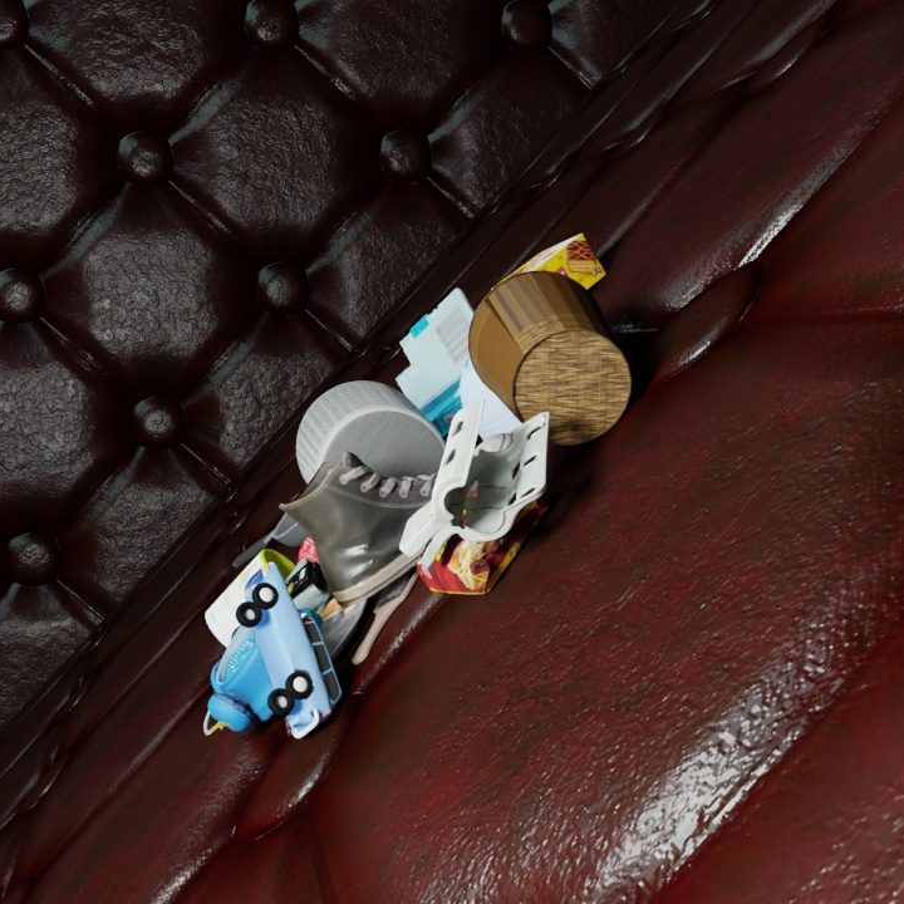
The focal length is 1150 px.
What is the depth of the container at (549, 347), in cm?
102.6
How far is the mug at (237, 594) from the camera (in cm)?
136.9
